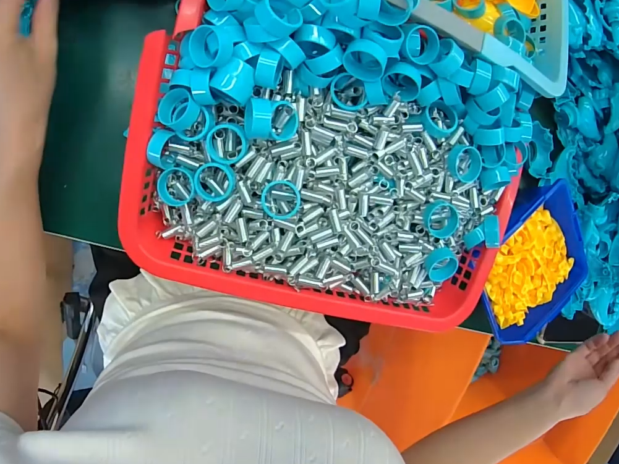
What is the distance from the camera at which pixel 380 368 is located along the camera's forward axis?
0.640m

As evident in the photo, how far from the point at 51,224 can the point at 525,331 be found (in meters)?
0.477

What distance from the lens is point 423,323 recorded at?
29.1 centimetres

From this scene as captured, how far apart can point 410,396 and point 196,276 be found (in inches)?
16.64

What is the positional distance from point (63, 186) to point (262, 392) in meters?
0.236

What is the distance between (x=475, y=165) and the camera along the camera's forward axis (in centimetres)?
26.3

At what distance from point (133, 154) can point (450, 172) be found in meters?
0.221

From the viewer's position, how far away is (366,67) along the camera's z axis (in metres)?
0.224

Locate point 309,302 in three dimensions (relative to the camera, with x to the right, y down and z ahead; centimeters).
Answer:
(0.1, 5.1, 27.6)

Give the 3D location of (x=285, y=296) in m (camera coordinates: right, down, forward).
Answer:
(-0.017, 0.046, 0.272)

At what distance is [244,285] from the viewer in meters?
0.263

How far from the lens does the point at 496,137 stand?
0.816ft

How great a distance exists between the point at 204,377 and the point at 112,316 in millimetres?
240

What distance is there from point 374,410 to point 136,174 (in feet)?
1.885

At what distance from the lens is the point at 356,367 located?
0.715 meters

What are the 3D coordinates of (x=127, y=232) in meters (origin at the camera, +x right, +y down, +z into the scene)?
(-0.121, -0.001, 0.234)

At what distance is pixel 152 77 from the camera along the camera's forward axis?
0.666 feet

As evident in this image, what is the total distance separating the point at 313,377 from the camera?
1.129 ft
